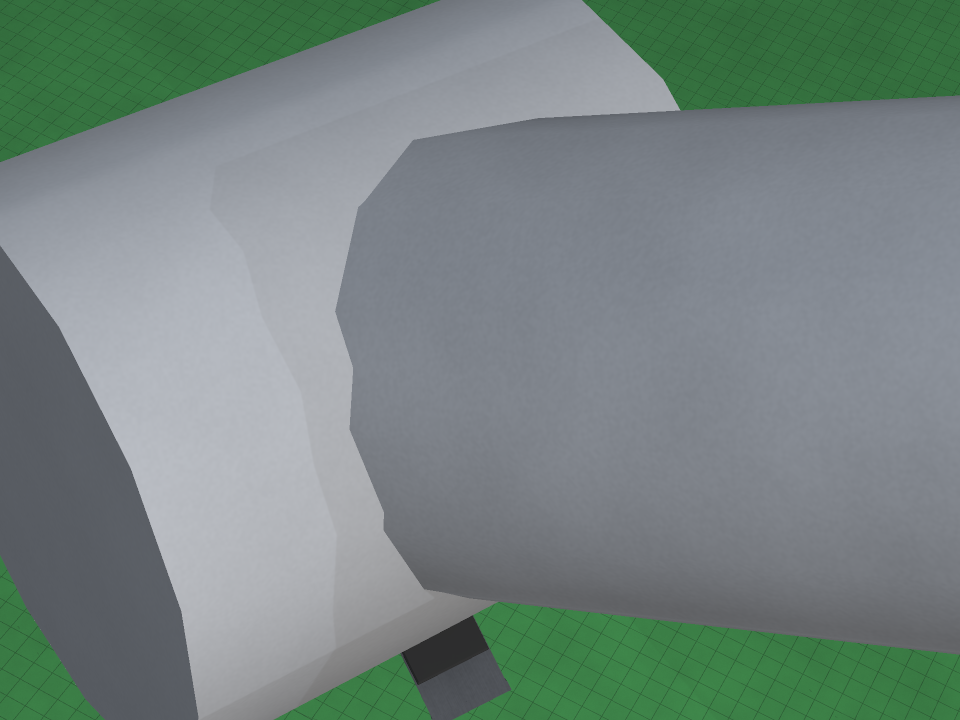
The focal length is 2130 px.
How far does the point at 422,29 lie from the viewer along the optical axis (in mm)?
328

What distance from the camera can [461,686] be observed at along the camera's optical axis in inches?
19.72

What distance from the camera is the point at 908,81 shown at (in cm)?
198.5

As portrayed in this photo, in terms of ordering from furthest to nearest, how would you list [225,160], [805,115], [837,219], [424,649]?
[424,649]
[225,160]
[805,115]
[837,219]

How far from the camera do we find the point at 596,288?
26.5 cm

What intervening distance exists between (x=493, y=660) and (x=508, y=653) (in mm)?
1032

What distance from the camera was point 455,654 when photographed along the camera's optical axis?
0.50 metres

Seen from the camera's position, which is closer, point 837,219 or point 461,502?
point 837,219

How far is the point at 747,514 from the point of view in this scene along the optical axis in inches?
10.06

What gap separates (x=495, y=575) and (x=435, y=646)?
0.21m

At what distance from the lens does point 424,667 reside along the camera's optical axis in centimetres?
49.5

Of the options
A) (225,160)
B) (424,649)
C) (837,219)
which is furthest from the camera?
(424,649)

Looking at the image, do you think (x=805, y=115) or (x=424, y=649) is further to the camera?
(x=424, y=649)

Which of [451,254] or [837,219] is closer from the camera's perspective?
[837,219]

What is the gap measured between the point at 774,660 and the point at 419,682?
1.08 metres

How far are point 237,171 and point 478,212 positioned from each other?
3.7cm

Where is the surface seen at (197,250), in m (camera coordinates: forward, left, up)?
(0.286, 0.038, 0.015)

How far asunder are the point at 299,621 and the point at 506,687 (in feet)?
0.70

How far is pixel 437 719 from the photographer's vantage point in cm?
49.9

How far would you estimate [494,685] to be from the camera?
50.1cm

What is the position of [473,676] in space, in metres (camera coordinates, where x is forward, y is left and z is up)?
(0.501, 0.002, -0.075)

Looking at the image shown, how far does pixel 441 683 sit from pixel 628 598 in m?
0.23

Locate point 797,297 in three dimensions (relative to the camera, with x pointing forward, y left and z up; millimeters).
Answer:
(248, -37, 7)
